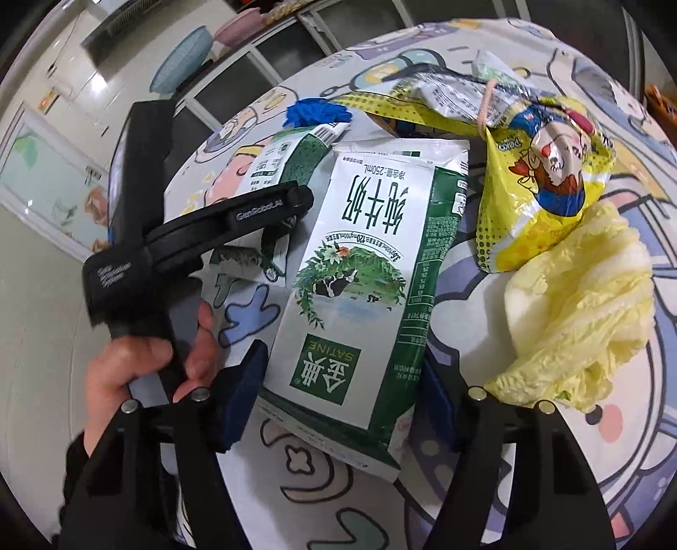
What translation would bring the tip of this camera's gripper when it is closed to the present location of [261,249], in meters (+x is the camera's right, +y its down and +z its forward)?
(-0.053, -0.054, 0.040)

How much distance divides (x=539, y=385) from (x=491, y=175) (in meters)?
0.095

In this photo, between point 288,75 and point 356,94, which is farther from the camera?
point 288,75

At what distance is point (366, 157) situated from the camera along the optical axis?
0.135 meters

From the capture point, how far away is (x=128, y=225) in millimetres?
85

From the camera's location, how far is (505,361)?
93 mm

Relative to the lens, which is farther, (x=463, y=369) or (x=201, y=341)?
(x=201, y=341)

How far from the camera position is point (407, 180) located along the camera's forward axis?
0.411ft

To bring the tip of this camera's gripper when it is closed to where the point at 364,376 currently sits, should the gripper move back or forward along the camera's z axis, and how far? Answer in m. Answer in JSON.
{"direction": "back", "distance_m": 0.029}

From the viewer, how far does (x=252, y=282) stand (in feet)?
0.619

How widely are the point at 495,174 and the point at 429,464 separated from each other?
13.7 cm

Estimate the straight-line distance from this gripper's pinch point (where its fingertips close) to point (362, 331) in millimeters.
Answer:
27

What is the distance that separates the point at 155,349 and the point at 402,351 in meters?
0.118

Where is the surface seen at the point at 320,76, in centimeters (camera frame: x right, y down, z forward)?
(-3.2, -33.5, 34.6)

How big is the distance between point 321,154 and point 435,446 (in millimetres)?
200

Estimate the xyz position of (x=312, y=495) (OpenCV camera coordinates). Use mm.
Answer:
(-14, 115, 99)

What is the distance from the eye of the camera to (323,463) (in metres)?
0.106

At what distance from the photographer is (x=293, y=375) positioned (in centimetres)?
10.7

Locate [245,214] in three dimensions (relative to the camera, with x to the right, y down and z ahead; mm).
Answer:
(-47, -30, 122)

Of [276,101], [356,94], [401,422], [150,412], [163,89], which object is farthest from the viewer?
[163,89]

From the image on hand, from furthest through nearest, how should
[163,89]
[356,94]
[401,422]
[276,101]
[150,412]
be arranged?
[163,89] → [276,101] → [356,94] → [401,422] → [150,412]

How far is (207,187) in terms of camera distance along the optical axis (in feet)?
1.094

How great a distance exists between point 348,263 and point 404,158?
68 millimetres

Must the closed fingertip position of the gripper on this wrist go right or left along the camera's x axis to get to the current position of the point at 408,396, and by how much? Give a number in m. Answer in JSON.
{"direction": "right", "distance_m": 0.027}

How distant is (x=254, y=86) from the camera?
1.141m

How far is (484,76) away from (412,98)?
0.073 m

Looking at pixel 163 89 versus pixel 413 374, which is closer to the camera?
pixel 413 374
